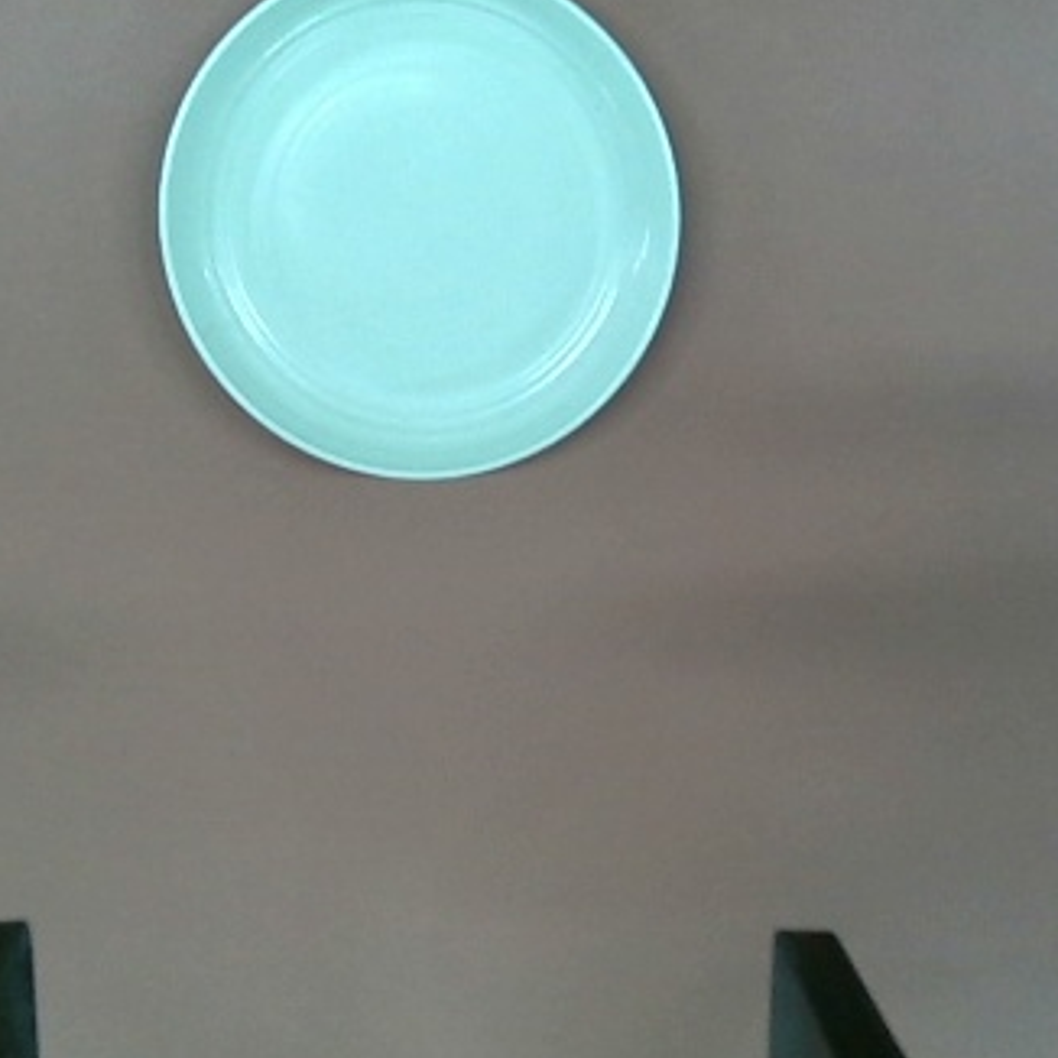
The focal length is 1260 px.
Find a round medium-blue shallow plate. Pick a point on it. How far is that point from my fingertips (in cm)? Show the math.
Where the fingertips would meet: at (415, 958), depth ≈ 16.4 cm
Round medium-blue shallow plate: at (420, 180), depth ≈ 49.4 cm
Forward = object depth - fingertip depth = 49.4 - 16.4 = 33.0 cm
Right of the fingertips ≈ -2.0 cm
Down from the fingertips ≈ -18.6 cm
Straight-line distance = √(forward² + right² + down²) = √(33.0² + (-2.0)² + (-18.6)²) = 37.9 cm
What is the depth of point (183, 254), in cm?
48.4
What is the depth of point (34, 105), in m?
0.488
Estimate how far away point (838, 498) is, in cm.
53.8
